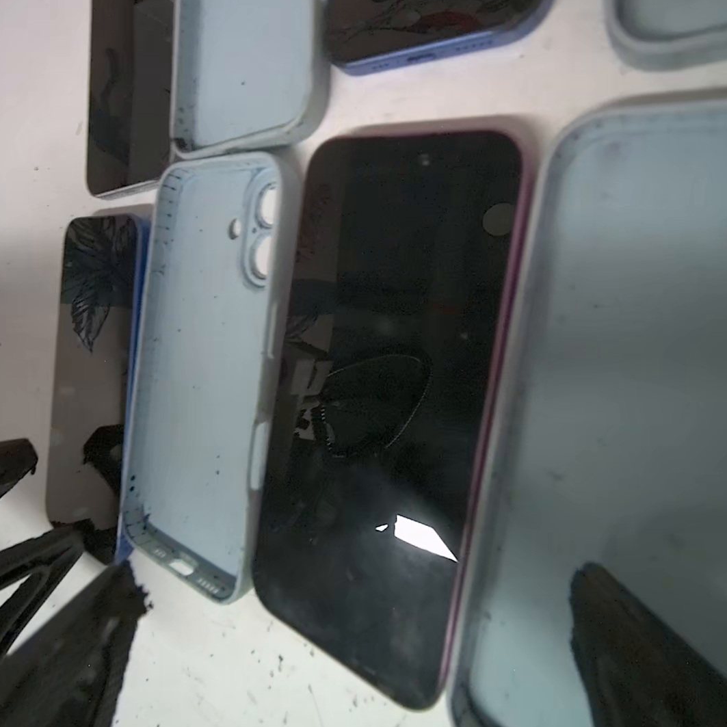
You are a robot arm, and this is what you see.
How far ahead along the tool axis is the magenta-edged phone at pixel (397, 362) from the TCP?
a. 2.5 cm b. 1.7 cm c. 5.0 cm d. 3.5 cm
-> c
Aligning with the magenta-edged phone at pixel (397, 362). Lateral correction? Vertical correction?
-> right: 1.4 cm / up: 2.0 cm
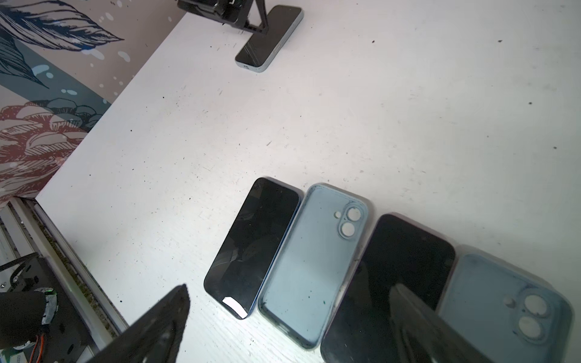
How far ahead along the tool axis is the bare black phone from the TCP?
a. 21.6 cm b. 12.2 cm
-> b
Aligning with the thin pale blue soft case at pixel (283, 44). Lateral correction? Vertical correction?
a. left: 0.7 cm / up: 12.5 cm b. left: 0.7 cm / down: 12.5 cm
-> a
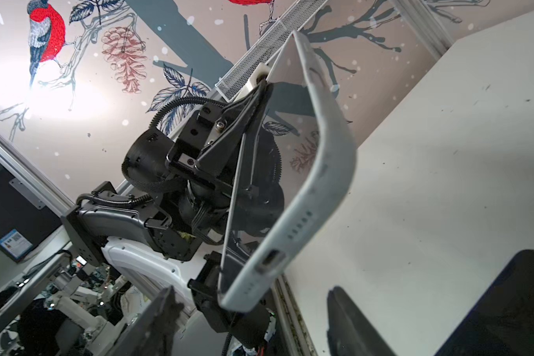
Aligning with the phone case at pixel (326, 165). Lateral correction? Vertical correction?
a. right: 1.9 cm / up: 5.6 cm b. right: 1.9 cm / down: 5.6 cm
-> a
